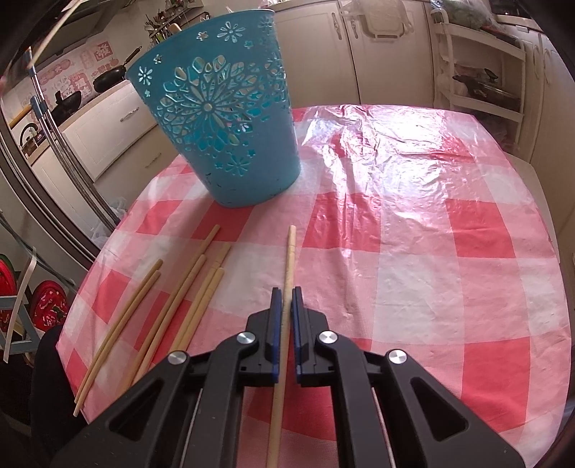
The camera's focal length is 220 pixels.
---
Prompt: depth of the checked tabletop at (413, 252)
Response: 0.126 meters

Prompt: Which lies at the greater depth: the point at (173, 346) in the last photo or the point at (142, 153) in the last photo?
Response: The point at (142, 153) in the last photo

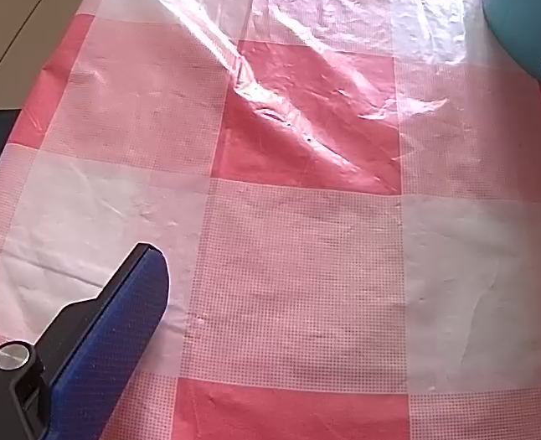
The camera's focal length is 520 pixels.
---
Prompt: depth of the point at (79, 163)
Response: 0.148 meters

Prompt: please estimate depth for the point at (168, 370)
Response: 0.122 meters

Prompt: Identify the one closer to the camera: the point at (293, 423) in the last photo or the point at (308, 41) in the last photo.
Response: The point at (293, 423) in the last photo

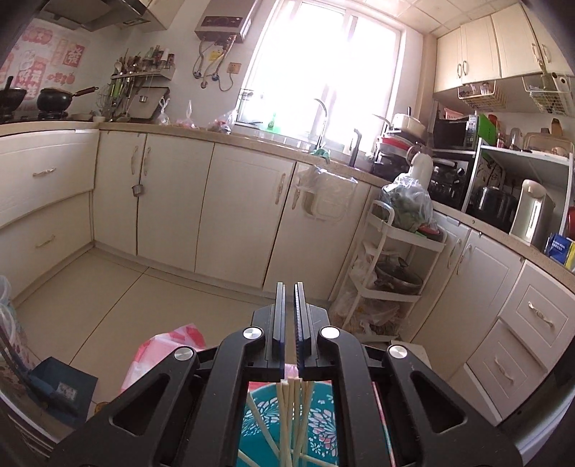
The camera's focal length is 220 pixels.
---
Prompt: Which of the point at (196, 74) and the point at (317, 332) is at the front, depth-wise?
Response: The point at (317, 332)

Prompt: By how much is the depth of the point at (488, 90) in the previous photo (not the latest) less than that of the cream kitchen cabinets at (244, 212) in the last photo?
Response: 0.835 meters

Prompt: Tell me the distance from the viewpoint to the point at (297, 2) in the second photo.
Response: 0.182 meters

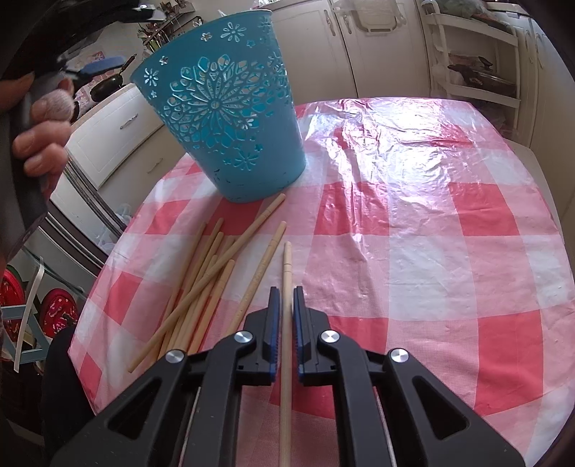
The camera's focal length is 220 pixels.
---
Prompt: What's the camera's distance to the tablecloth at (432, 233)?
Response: 0.125 meters

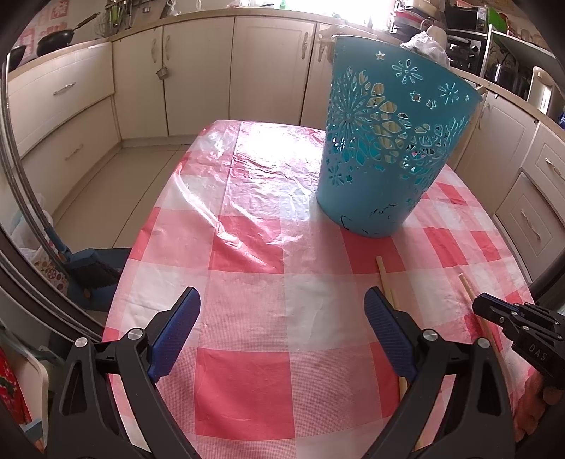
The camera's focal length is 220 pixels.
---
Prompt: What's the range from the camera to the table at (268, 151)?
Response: 0.275 meters

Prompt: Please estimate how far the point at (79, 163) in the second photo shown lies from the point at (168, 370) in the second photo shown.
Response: 0.067 meters

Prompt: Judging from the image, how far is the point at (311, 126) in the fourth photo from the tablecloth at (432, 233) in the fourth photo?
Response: 0.217 meters

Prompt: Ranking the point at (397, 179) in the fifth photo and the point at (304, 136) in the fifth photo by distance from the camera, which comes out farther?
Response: The point at (304, 136) in the fifth photo

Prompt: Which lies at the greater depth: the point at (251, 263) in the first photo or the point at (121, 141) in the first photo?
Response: The point at (121, 141) in the first photo

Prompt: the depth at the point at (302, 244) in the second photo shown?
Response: 0.139 meters

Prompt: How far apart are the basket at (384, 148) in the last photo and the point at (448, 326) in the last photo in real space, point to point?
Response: 0.157 meters

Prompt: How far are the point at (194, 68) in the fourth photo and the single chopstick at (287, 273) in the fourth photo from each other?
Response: 0.150 meters

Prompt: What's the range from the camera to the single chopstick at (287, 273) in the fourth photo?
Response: 0.141 meters

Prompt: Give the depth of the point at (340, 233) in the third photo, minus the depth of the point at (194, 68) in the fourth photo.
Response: 0.948 meters

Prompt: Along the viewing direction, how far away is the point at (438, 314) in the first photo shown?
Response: 0.097 meters

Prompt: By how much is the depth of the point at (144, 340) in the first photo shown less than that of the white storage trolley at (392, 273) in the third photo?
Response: 0.773 meters

